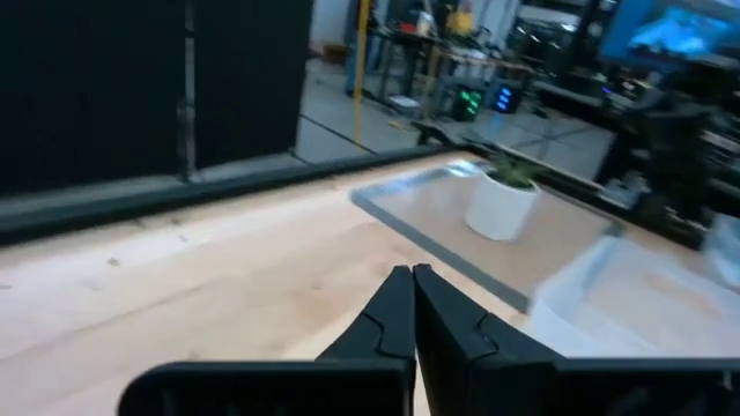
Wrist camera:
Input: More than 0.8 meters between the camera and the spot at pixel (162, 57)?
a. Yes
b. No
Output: a.
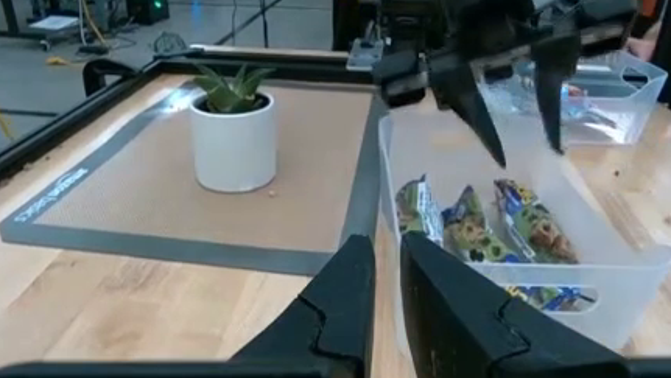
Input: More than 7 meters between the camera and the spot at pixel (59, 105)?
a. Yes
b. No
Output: b.
